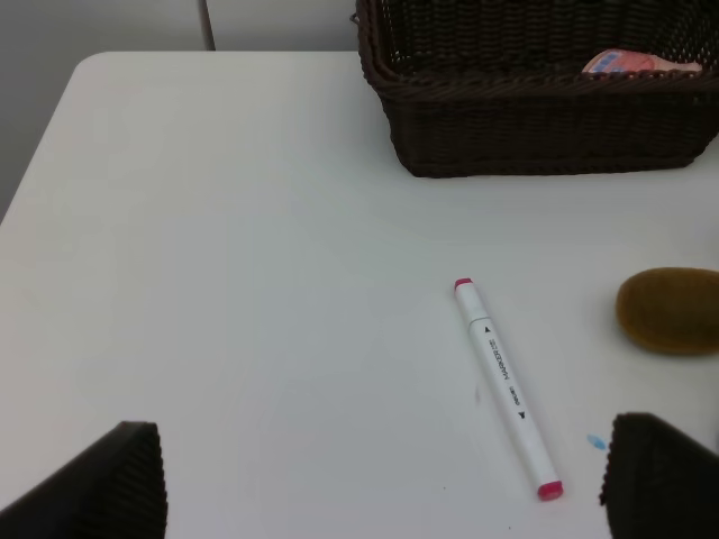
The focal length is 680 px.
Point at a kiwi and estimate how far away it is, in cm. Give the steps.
Pixel: (671, 309)
Opposite edges: (666, 267), (666, 354)
Span in pixels = 354 - 267 = 87 px
Real span ≈ 5.8 cm
Depth = focal length · real span / span in pixels = 680 · 5.8 / 87 = 45.3 cm
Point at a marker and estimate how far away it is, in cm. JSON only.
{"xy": [506, 387], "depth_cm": 40.4}
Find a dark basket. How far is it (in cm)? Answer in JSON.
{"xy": [539, 147], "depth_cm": 52.6}
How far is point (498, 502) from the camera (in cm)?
37.1
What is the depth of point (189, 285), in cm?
47.8
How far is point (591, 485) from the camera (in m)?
0.378
